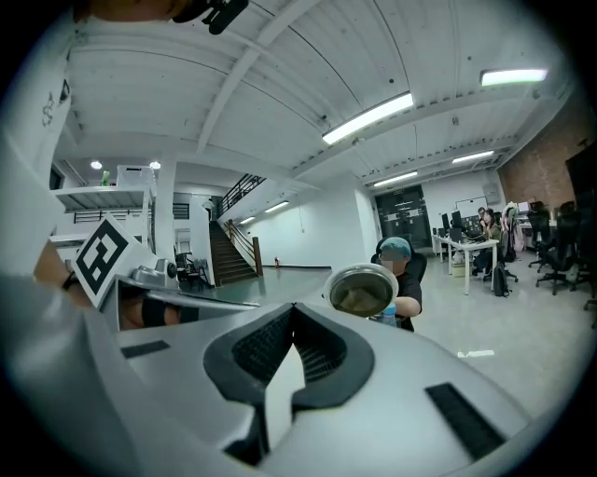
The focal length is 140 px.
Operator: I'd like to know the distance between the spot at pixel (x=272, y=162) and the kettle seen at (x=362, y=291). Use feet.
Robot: 10.0 feet
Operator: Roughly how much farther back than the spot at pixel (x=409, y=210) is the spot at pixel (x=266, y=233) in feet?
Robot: 6.1 feet
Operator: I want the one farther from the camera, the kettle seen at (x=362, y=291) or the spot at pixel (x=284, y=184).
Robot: the spot at pixel (x=284, y=184)
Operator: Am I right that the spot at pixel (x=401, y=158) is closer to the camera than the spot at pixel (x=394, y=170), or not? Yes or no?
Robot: yes
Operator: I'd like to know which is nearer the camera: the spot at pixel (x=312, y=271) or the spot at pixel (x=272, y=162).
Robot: the spot at pixel (x=272, y=162)
